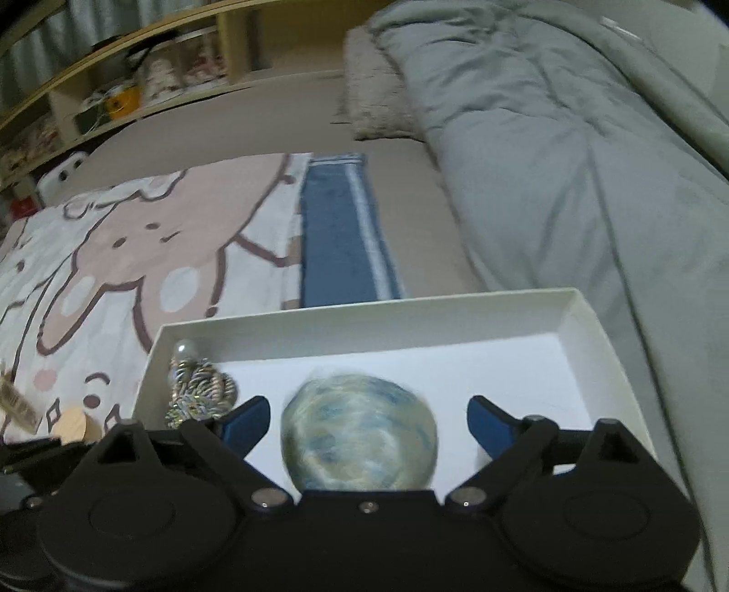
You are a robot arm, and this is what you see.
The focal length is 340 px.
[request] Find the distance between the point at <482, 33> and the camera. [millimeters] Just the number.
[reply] 431
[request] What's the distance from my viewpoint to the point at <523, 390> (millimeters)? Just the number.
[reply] 227
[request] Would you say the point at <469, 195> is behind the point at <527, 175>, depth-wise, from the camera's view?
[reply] yes
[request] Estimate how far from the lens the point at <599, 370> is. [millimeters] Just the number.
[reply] 197
